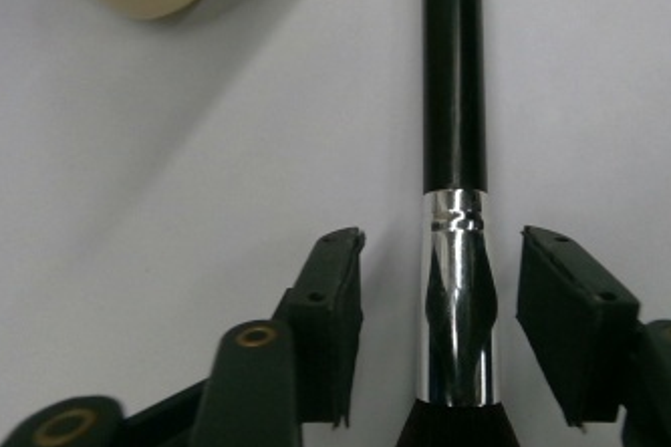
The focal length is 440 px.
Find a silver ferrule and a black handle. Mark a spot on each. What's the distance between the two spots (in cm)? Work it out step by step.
Silver ferrule: at (458, 383), depth ≈ 8.6 cm
Black handle: at (456, 162), depth ≈ 10.5 cm
Offset in the image plane ≈ 4.7 cm
Depth offset = 10.5 − 8.6 = 1.9 cm
Straight-line distance = √(offset in the image plane² + depth offset²) = √(4.7² + 1.9²) = 5.1 cm
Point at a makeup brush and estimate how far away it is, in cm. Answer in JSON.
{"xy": [458, 443], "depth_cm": 8.2}
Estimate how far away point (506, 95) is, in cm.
12.6
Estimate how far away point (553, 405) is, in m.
0.116
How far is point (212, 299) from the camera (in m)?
0.126
